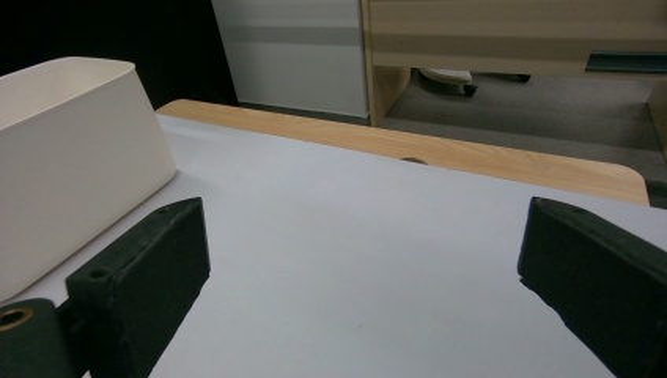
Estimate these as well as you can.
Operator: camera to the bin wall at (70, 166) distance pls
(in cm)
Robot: 33.5cm.
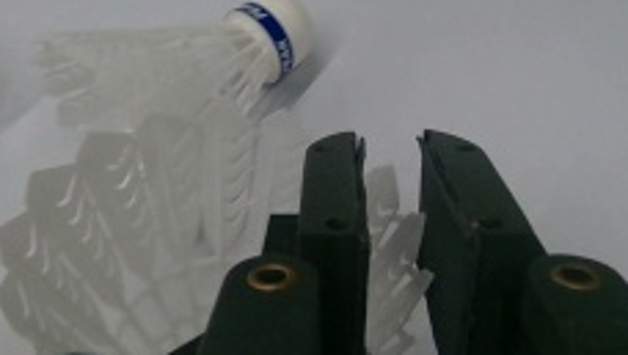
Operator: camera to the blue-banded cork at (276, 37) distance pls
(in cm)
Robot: 18.1cm.
